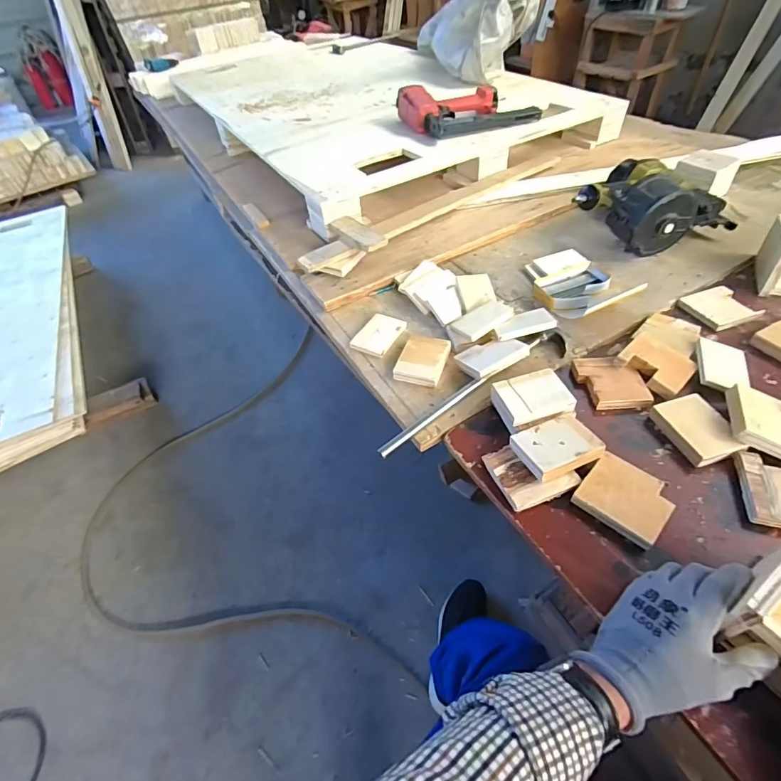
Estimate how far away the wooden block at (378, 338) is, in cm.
75.4
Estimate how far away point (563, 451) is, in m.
0.527
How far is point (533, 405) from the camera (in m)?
0.576
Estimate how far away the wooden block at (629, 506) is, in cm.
50.1
